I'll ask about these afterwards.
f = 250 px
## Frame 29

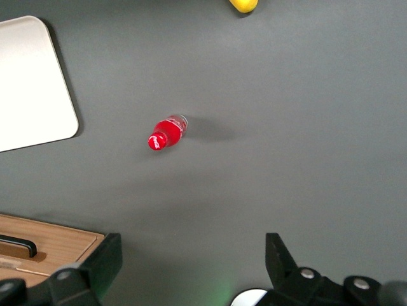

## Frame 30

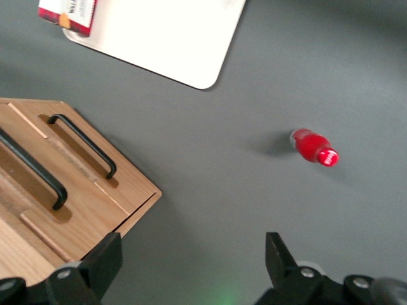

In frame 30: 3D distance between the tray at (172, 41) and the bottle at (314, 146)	37.6 centimetres
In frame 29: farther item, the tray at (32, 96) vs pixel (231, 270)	pixel (231, 270)
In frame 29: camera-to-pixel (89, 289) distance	8.2 centimetres
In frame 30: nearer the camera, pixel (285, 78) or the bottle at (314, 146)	the bottle at (314, 146)
